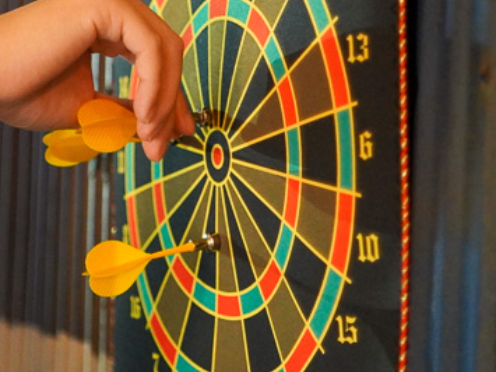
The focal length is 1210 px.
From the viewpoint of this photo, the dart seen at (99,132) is 60.1cm away.
